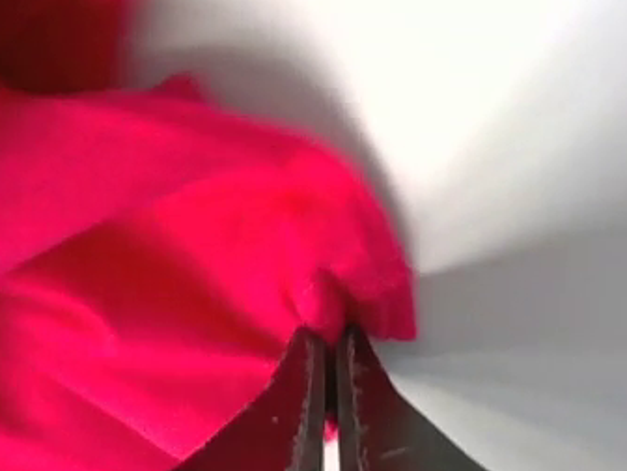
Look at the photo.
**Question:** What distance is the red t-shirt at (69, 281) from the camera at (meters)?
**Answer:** roughly 0.164 m

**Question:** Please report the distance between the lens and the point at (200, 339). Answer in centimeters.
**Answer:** roughly 16.1 cm

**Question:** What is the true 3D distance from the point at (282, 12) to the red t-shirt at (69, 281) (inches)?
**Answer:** roughly 3.0 in

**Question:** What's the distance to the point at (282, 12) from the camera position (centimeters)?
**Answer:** roughly 12.9 cm

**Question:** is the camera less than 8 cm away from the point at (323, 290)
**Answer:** nope

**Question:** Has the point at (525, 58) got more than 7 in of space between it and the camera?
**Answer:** nope

